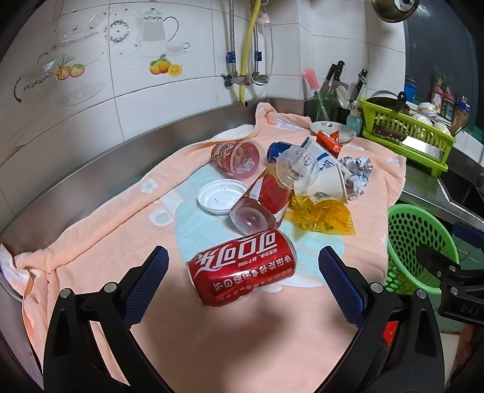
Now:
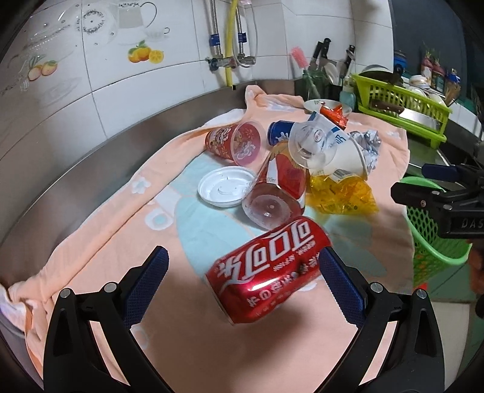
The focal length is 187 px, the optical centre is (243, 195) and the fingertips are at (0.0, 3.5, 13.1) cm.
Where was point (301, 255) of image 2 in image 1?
[263, 258]
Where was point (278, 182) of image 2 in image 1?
[259, 198]
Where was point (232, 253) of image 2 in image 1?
[210, 249]
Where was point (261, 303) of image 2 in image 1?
[225, 290]
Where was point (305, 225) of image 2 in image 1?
[273, 235]
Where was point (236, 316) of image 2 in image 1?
[204, 298]
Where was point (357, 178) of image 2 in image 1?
[335, 201]
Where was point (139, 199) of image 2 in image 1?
[147, 197]
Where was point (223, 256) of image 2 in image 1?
[203, 250]
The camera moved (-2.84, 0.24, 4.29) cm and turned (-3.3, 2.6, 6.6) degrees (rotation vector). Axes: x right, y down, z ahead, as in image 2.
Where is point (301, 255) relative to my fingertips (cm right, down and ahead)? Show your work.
In image 1: (263, 258)
Lens distortion: too large to triangulate
Estimated depth ≈ 13.8 cm
Right of the camera ≈ 4.6 cm
Down from the camera ≈ 4.8 cm
Offset = (right, down, depth) - fingertips = (4.6, 4.8, 13.8) - (0.0, 3.5, 13.1) = (4.6, 1.3, 0.7) cm
If I closed now, would that point be between the fingertips? maybe
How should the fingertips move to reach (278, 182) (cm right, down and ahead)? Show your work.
In image 1: (259, 198)
Lens distortion: small
With the camera's turn undone = (259, 198) rotated by (3.3, -2.6, -6.6) degrees = (250, 186)
Shift in x = 250 - 278 = -28 px
Pixels from centre = 250 - 243 = 7 px
Depth = (focal length × move right - pixels from centre × move ahead) / shift = (187 × (-2.84) - 7 × 4.29) / (-28) = (-531.08 - 30.03) / (-28) = -561.11 / (-28) = 20.0 cm
Right of the camera = (x - centre x) × depth / focal length = (278 - 243) × 20.0 / 187 = 3.7 cm
Down from the camera = (y - centre y) × depth / focal length = (182 - 195) × 20.0 / 187 = -1.4 cm
Offset = (right, down, depth) - fingertips = (3.7, -1.4, 20.0) - (0.0, 3.5, 13.1) = (3.7, -4.9, 6.9) cm
If I closed now, would that point be between the fingertips? no
